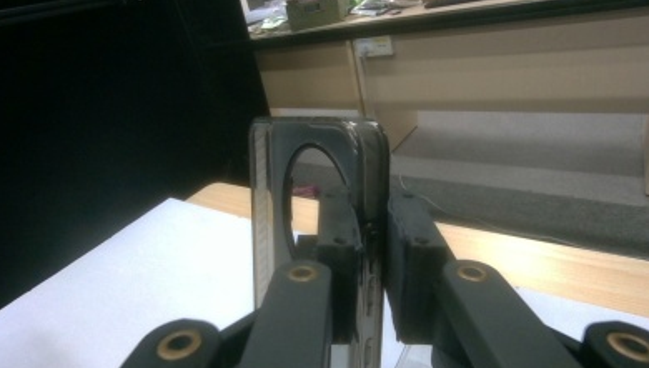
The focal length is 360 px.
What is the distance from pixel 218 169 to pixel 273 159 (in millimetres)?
1639

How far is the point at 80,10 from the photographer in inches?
45.35

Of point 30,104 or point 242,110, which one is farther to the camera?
point 242,110

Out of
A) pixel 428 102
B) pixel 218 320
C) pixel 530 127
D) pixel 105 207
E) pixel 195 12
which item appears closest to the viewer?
pixel 218 320

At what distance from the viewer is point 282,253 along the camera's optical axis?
5.25 inches

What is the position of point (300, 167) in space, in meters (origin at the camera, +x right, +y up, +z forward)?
(-0.008, 0.006, 0.122)

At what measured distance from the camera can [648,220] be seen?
124.9 cm

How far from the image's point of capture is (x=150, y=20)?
4.455ft

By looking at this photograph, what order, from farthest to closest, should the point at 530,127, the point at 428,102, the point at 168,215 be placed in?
the point at 530,127
the point at 428,102
the point at 168,215

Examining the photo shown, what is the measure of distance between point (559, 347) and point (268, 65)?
211.3 cm

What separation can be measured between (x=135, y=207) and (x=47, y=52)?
546 mm

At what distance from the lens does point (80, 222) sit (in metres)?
1.16

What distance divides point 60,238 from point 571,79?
5.880 feet

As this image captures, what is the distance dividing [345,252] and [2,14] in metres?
1.35

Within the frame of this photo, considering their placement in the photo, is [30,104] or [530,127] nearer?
[30,104]

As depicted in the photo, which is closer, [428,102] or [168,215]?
[168,215]

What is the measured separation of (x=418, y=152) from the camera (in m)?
2.02

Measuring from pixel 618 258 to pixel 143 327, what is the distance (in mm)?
522

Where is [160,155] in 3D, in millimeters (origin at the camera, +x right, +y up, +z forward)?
(-635, 109, 1416)

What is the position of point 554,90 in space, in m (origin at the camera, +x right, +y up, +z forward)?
(0.867, 0.351, 1.339)

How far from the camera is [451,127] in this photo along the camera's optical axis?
7.240 feet

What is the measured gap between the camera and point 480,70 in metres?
1.45

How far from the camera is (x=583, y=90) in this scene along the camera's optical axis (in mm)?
1287
